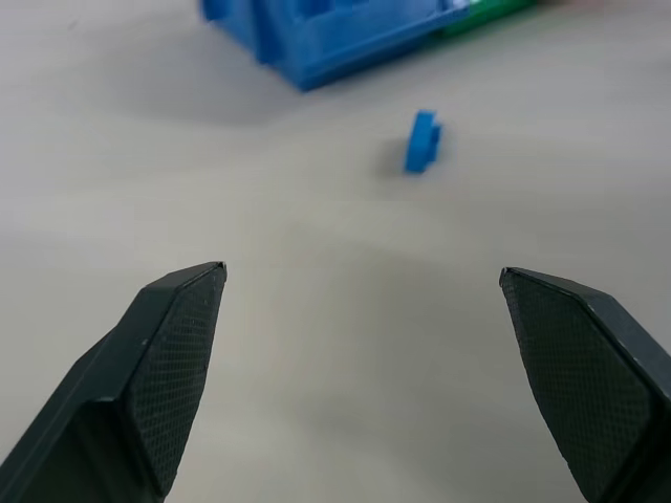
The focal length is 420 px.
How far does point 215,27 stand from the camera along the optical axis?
0.32m

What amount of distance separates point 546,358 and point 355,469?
0.05m

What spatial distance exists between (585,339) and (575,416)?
0.01m

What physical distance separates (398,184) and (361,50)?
107mm

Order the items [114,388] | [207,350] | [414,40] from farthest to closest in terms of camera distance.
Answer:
1. [414,40]
2. [207,350]
3. [114,388]

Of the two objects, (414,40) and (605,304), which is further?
(414,40)

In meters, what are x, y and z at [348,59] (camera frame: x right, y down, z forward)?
(0.008, -0.114, 0.241)

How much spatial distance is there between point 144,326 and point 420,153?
0.15m

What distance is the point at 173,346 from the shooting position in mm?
69

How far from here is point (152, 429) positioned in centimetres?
6.2

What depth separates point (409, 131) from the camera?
0.669 feet

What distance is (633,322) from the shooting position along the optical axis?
6.8cm

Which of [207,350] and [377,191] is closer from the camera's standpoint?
[207,350]

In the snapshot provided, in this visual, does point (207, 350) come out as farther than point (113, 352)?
Yes

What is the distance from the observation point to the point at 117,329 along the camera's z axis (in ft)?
0.21

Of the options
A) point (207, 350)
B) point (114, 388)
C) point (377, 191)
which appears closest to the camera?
point (114, 388)

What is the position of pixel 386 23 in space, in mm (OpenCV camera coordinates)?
(30, -133, 238)

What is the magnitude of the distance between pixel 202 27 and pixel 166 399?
0.33 metres

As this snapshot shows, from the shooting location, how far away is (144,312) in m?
0.07

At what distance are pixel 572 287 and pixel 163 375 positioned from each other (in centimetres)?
7.5

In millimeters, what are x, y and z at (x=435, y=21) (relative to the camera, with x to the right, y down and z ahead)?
(60, -139, 245)

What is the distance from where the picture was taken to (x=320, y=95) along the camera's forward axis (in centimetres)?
23.8

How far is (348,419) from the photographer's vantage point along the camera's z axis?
0.10m
